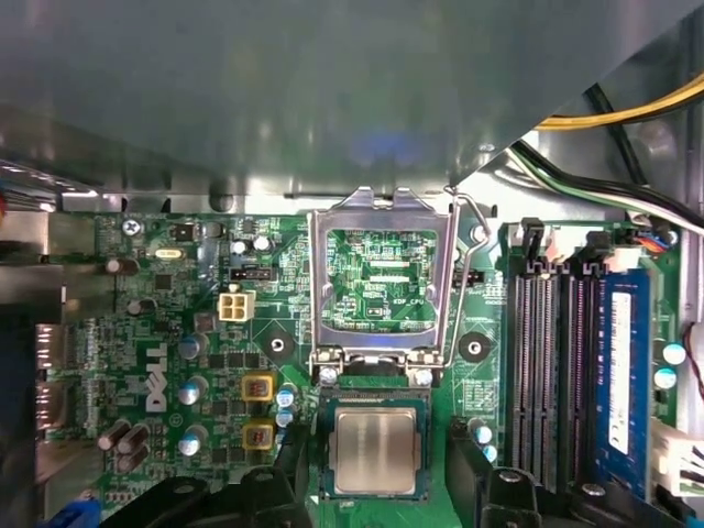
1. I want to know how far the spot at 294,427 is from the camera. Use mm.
154 mm.
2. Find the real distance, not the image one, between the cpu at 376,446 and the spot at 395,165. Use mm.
104 mm.
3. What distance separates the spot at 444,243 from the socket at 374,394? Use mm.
64 mm.
